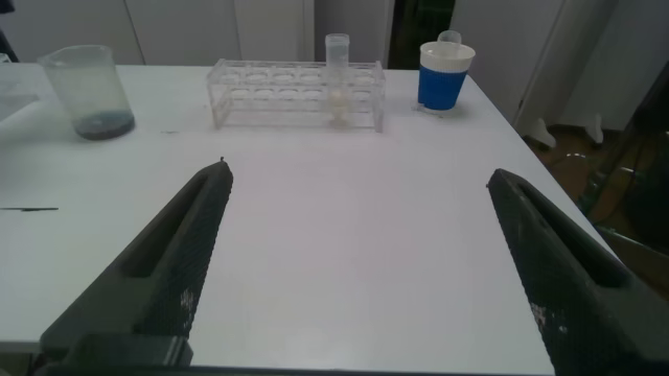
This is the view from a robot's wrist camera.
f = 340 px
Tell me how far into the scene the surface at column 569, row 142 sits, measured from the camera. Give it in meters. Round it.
1.76 m
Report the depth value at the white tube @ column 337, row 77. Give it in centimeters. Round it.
46 cm
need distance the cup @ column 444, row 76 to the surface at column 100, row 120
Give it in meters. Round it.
0.47 m
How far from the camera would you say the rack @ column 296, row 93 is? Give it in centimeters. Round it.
50 cm
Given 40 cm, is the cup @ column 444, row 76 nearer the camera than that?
no
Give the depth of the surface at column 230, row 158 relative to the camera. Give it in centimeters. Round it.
43 cm
